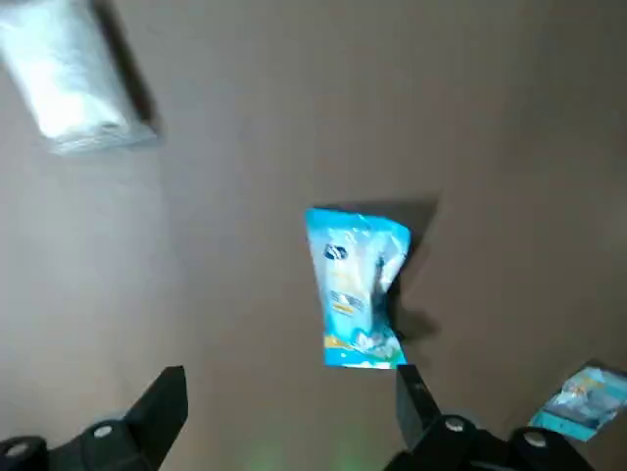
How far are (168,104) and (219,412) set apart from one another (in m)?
0.37

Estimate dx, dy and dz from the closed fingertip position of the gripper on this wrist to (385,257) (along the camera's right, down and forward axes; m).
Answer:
(0.070, -0.037, 0.176)

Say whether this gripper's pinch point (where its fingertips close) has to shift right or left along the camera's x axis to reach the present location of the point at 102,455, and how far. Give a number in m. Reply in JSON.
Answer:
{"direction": "left", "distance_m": 0.040}

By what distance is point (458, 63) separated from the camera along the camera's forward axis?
0.899 ft

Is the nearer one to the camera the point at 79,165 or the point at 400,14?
the point at 400,14

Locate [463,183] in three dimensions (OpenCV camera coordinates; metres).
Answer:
(0.124, -0.045, 0.314)

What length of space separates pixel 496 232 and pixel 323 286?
0.16m

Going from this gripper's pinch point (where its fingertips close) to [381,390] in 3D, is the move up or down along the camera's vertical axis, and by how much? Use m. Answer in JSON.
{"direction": "down", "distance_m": 0.119}

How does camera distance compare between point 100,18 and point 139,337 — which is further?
point 139,337

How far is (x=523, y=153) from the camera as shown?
298 mm

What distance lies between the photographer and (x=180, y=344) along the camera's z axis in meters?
0.43

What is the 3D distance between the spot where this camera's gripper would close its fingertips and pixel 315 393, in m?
0.32

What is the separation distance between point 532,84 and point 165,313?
0.40 meters

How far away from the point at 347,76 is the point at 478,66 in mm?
95

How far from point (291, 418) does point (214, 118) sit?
361mm

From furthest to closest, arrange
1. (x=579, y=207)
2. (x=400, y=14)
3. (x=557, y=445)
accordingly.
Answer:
(x=579, y=207) → (x=400, y=14) → (x=557, y=445)

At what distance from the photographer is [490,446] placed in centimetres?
9.6

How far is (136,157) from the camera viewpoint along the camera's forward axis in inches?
13.08

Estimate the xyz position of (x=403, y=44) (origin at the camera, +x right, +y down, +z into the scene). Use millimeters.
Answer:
(64, -139, 272)

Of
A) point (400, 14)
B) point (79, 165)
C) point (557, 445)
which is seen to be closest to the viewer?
point (557, 445)

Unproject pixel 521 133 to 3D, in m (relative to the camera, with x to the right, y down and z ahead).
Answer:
(0.160, -0.080, 0.292)

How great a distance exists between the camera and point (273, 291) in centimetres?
38.3

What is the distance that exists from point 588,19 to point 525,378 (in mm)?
334

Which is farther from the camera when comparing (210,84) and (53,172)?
(53,172)

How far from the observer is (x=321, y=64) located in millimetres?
283

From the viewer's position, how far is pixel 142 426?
107 millimetres

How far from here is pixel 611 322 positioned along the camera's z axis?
35.9 cm
